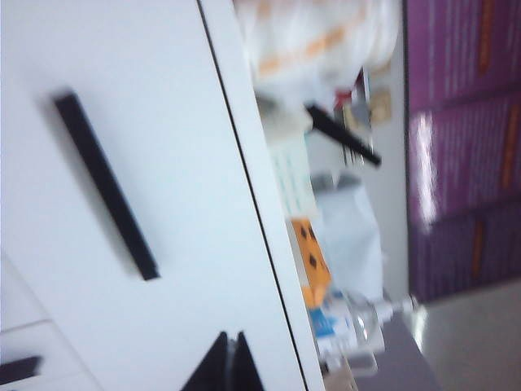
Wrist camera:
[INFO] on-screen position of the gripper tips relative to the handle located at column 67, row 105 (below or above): Below.
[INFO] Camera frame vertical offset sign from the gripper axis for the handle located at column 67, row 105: Up.
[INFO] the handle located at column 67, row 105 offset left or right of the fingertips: Left by 0.113 meters.
